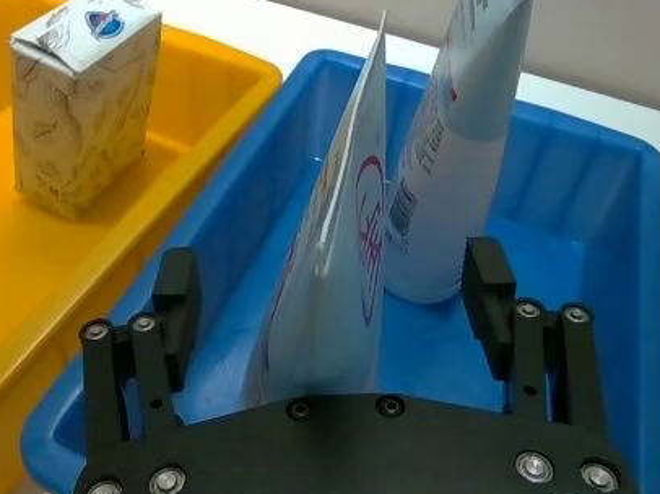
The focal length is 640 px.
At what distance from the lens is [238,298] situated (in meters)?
0.27

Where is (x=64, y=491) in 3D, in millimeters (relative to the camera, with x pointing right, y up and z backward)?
(-64, -59, -158)

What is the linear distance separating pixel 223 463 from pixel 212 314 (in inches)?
5.79

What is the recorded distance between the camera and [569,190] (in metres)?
0.30

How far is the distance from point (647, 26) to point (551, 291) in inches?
7.66

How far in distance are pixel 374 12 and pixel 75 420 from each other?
14.09 inches

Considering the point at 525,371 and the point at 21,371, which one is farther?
the point at 21,371

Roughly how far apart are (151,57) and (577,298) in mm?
211

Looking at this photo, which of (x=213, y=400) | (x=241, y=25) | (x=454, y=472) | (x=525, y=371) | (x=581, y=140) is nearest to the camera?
(x=454, y=472)

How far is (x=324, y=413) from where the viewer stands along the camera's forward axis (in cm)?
11.8

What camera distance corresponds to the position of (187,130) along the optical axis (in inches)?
12.64

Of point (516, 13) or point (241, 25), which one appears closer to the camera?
point (516, 13)

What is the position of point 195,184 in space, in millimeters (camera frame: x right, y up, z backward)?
(-50, 23, -236)

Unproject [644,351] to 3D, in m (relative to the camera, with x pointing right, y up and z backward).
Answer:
(0.101, -0.033, -0.210)

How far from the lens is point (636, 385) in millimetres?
204

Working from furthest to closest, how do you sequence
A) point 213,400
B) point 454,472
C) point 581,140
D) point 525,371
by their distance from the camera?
point 581,140
point 213,400
point 525,371
point 454,472

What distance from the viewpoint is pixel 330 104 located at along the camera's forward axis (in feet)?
0.98

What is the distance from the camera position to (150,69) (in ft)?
0.85

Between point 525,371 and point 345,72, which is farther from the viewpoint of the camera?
point 345,72

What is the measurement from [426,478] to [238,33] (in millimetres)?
385

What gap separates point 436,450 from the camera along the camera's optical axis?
11.0 cm

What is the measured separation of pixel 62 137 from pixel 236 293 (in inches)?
3.65

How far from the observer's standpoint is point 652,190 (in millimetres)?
262
